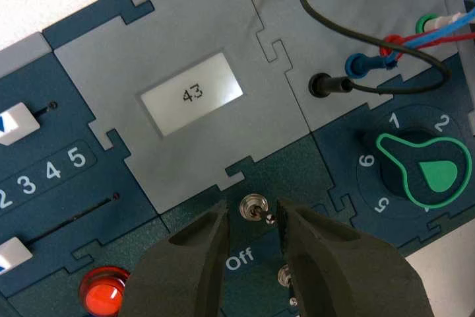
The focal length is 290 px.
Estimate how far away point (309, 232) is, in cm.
9.6
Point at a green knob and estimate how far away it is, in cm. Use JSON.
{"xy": [427, 172], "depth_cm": 15.6}
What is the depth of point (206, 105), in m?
0.153
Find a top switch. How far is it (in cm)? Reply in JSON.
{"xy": [254, 208], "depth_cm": 16.7}
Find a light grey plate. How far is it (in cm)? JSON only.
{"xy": [114, 72], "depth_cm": 14.3}
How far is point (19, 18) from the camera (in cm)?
13.4
